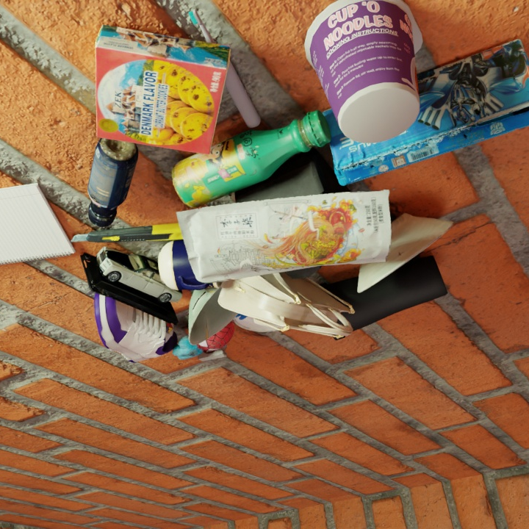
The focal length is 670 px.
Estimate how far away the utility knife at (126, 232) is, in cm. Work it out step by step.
Opposite edges: (71, 241), (180, 231)
Real span parallel to the image plane ≈ 17.3 cm
Apparent span = √((180 - 71)² + (241 - 231)²) = 109 px
Depth = focal length × real span / apparent span = 670 × 17.3 / 109 = 106.3 cm
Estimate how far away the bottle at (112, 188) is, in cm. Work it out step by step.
Opposite edges: (119, 140), (101, 228)
Real span parallel to the image plane ≈ 12.2 cm
Apparent span = √((119 - 101)² + (228 - 140)²) = 90 px
Depth = focal length × real span / apparent span = 670 × 12.2 / 90 = 90.8 cm
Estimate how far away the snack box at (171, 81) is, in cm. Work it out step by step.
Opposite edges: (95, 81), (221, 100)
Real span parallel to the image plane ≈ 14.7 cm
Apparent span = √((221 - 95)² + (100 - 81)²) = 127 px
Depth = focal length × real span / apparent span = 670 × 14.7 / 127 = 77.6 cm
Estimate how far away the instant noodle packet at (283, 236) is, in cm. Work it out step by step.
Opposite edges: (184, 245), (390, 221)
Real span parallel to the image plane ≈ 27.6 cm
Apparent span = √((390 - 184)² + (245 - 221)²) = 207 px
Depth = focal length × real span / apparent span = 670 × 27.6 / 207 = 89.3 cm
